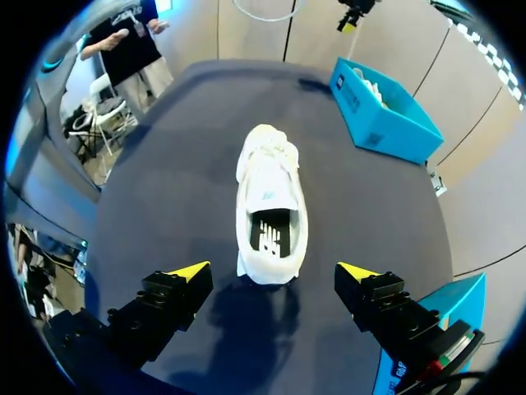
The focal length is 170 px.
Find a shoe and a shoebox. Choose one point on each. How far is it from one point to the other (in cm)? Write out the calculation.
Shoe: at (271, 160), depth ~ 22.9 cm
Shoebox: at (395, 127), depth ~ 32.3 cm
Gap across the image ~ 33.1 cm
Depth gap = 32.3 - 22.9 = 9.4 cm
Total distance = sqrt(gap across the image**2 + depth gap**2) = sqrt(33.1**2 + 9.4**2) = 34.4 cm
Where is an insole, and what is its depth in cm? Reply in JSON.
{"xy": [271, 224], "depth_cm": 25.2}
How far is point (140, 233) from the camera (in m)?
0.25
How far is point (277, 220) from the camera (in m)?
0.26
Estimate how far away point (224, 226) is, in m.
0.28
